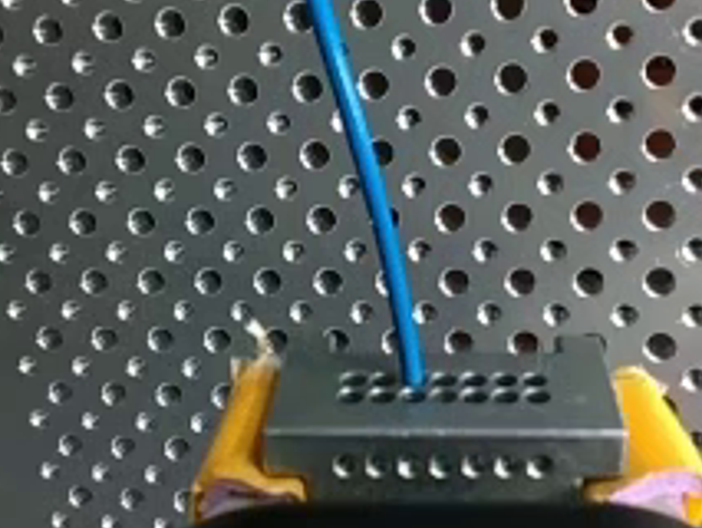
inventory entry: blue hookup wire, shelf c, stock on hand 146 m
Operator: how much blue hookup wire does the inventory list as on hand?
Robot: the inventory lists 146 m of blue hookup wire on hand.
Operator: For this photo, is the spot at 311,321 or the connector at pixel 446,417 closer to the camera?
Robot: The connector at pixel 446,417 is in front.
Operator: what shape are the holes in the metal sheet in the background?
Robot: the holes in the sheet are round.
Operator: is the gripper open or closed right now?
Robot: open, with its fingers apart
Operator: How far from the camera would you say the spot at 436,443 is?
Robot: Estimated at 109 mm.
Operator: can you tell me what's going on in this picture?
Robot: a blue wire-like strand runs down from the top of the view to a grey block near the bottom. there are orange-yellow pieces by the block, and a perforated metal sheet fills the background.
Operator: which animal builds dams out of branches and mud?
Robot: the beaver
